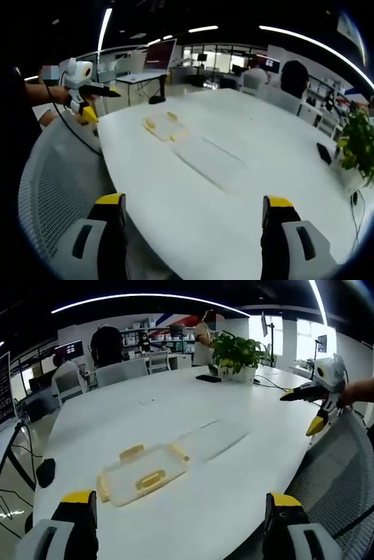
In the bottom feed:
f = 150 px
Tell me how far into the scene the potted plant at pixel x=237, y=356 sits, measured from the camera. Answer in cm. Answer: Approx. 77.5 cm.
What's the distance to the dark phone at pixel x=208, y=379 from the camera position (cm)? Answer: Approx. 89.6 cm.
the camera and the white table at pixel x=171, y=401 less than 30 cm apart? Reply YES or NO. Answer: NO.
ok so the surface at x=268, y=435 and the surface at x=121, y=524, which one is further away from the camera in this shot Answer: The surface at x=268, y=435.
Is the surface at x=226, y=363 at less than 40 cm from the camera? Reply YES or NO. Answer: NO.
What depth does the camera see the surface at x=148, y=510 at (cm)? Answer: Approx. 20.5 cm.
